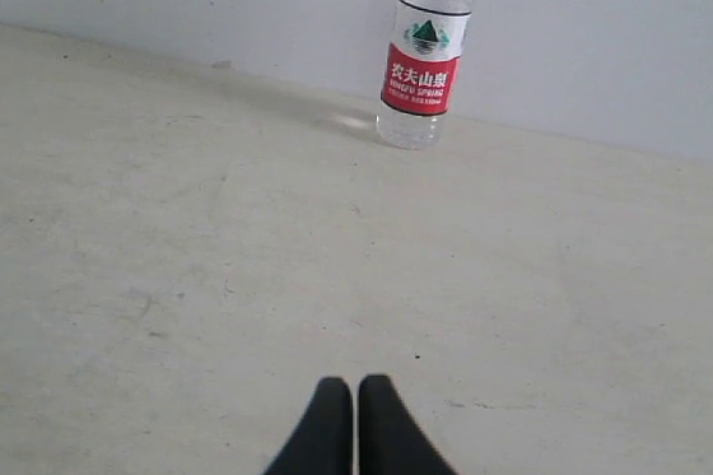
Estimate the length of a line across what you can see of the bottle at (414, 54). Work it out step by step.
True span ≈ 5.9 cm
Opposite edges: (389, 49), (457, 63)
Span in pixels = √((457 - 389)² + (63 - 49)²) = 69 px
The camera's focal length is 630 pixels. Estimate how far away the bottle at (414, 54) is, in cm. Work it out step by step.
Depth = focal length × true span / span in pixels = 630 × 5.9 / 69 = 53.9 cm
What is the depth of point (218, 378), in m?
0.337
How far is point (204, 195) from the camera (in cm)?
47.5
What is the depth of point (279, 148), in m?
0.553
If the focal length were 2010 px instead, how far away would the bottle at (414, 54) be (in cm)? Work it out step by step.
Depth = focal length × true span / span in pixels = 2010 × 5.9 / 69 = 171.9 cm
